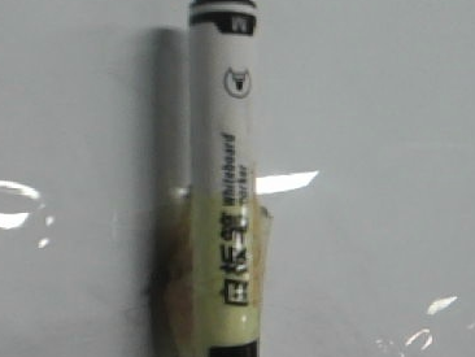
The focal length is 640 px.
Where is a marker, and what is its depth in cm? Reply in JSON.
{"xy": [227, 246], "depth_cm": 14.4}
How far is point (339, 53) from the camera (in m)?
0.191
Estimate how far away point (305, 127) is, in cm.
18.6
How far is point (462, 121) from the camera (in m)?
0.229
